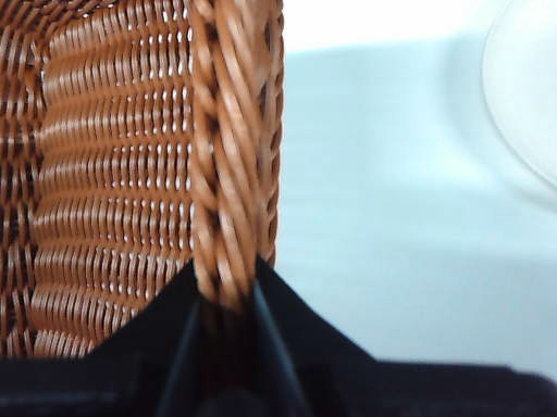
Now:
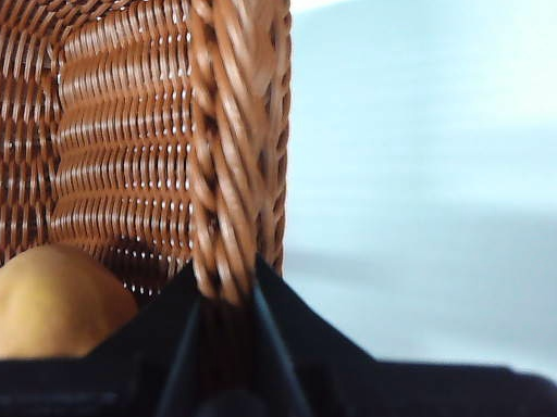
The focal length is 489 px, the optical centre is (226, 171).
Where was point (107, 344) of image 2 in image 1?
on the gripper
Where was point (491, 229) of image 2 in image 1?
[333, 210]
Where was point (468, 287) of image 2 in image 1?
[314, 251]
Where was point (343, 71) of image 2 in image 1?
hidden
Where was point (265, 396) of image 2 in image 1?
on the gripper
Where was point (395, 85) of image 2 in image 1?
hidden
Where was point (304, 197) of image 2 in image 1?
hidden
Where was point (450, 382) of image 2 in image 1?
on the gripper
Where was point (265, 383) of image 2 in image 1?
on the gripper
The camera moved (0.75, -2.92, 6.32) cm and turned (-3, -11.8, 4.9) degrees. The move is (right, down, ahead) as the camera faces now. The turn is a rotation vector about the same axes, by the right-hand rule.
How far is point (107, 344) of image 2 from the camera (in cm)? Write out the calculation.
Match in image 1: it moves with the camera, so can't triangulate
Depth ≈ 8.5 cm
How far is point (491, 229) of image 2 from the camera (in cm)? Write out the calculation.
Match in image 1: (333, 210)
Lens distortion: small
Without the rotation = (333, 210) rotated by (3, 11.8, -4.9) degrees = (447, 172)
Disparity in y = 172 - 229 = -57 px
Pixels from centre = 172 - 171 = 1 px
Depth = (focal length · move down - pixels from centre · move ahead) / disparity = (489 · (-2.92) - 1 · 6.32) / (-57) = (-1427.88 - 6.32) / (-57) = -1434.2 / (-57) = 25.2 cm
